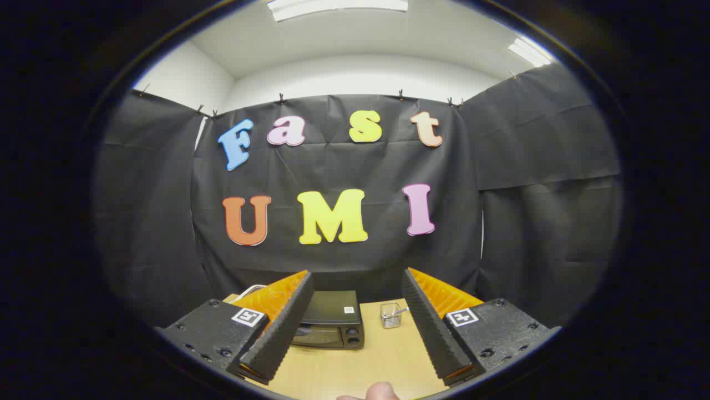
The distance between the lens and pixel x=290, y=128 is 93.6 cm.
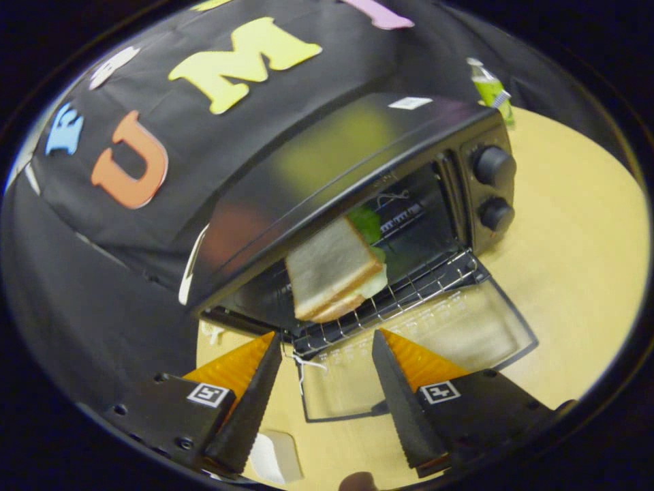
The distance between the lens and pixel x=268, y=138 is 48.4 cm.
